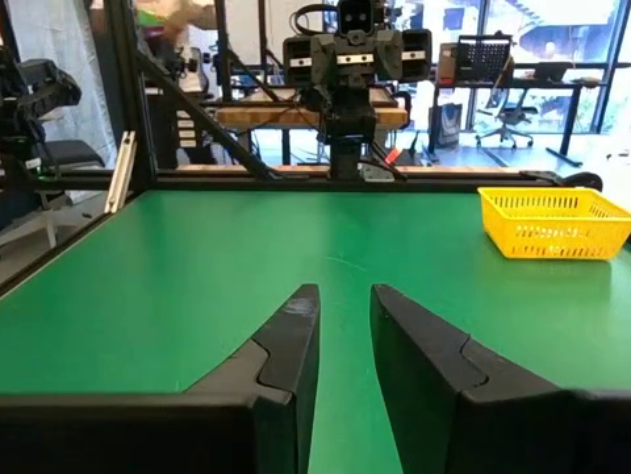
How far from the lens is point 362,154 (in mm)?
783

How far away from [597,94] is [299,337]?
5084mm

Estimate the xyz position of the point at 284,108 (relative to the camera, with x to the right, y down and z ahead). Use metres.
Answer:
(-0.128, -0.534, 1.775)

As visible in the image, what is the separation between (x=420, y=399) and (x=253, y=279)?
396mm

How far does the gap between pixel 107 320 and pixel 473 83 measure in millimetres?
4072

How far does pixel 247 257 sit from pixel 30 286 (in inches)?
9.15

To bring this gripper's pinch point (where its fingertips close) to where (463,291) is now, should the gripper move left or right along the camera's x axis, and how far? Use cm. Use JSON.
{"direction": "right", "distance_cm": 14.1}

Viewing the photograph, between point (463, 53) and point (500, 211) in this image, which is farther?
point (463, 53)

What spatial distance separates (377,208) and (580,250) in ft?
0.916

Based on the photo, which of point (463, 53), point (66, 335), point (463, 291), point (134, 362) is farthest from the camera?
point (463, 53)

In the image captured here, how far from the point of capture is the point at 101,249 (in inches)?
21.08

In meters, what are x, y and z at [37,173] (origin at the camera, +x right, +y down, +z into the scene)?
(-0.538, -0.123, 0.818)

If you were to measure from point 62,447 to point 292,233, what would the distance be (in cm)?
54.0

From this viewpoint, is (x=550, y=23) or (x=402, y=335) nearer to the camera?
(x=402, y=335)

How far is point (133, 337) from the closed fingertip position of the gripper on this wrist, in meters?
0.316

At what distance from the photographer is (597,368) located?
0.331 metres

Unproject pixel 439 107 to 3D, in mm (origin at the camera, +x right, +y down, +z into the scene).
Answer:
(1243, -1294, 4250)

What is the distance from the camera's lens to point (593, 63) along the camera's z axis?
13.073 ft

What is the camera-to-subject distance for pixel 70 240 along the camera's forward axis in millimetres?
564

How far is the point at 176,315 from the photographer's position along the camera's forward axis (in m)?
0.399

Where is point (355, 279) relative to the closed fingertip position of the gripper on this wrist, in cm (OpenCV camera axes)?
(3.3, 2.8, 35.0)

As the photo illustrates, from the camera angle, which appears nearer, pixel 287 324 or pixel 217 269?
pixel 287 324

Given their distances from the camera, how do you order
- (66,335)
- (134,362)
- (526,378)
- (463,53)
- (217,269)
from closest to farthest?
(526,378), (134,362), (66,335), (217,269), (463,53)

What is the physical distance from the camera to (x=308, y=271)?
476mm

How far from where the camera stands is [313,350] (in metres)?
0.081

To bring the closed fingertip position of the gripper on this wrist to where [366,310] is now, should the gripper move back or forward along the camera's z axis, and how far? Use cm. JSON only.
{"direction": "forward", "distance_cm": 29.7}

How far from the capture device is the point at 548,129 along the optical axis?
4276 mm
